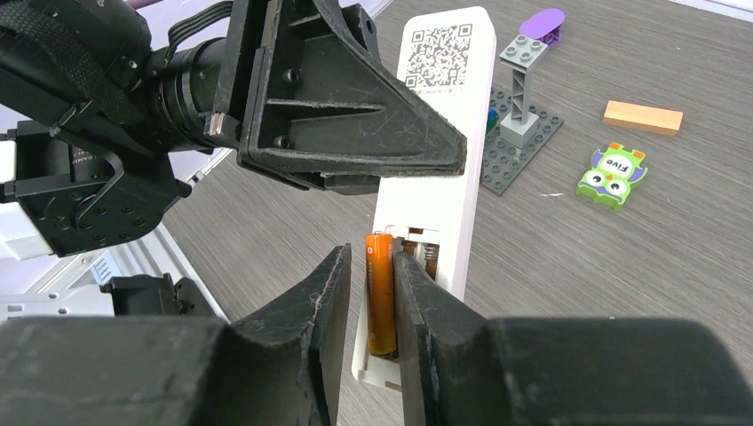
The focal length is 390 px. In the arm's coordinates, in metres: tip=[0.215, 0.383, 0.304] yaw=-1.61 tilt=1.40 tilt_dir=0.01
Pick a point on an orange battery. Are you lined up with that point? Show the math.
Orange battery: at (380, 284)
Going straight down, the gripper lands at: (370, 257)
Offset right in the image: about 0.004 m
Offset up in the image: about -0.012 m
Image right, in the arm's axes = (cos(yaw), sin(yaw)) = (cos(-1.61), sin(-1.61)) = (-0.039, -0.999)
Image up, in the arm's axes = (-sin(yaw), cos(yaw)) = (0.999, -0.039)
Move = offset right * image right + offset up * image up = 0.004 * (-0.039, -0.999) + (-0.012) * (0.999, -0.039) = (-0.012, -0.004) m
Goal = tip + move = (0.215, 0.383) + (-0.012, -0.004) = (0.203, 0.379) m
Distance to move = sqrt((-0.012)^2 + (-0.004)^2) = 0.013 m
Lined up (within 0.02 m)? 0.013 < 0.02, so yes
